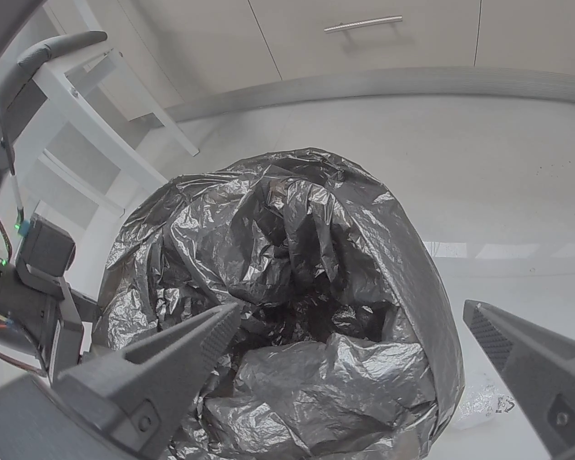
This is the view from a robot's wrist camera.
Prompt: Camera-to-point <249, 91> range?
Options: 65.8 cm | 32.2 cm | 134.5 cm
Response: 65.8 cm

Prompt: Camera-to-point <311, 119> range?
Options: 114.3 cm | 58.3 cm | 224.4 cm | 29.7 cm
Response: 58.3 cm

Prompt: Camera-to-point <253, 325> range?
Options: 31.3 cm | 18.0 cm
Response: 18.0 cm

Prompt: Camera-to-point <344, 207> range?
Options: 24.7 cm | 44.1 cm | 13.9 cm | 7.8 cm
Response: 13.9 cm

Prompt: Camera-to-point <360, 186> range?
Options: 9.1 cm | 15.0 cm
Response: 15.0 cm

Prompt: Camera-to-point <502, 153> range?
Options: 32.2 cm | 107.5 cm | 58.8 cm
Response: 32.2 cm

